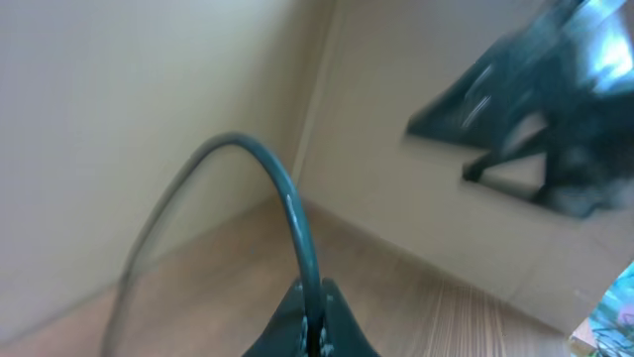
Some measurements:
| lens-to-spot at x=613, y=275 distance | 67.0 cm |
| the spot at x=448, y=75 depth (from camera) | 71.7 cm |
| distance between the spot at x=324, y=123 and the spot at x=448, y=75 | 33.3 cm |
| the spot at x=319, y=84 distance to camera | 86.9 cm |
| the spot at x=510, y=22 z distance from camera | 64.0 cm |
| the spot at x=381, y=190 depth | 86.1 cm |
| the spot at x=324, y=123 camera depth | 88.9 cm |
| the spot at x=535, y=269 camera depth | 73.6 cm |
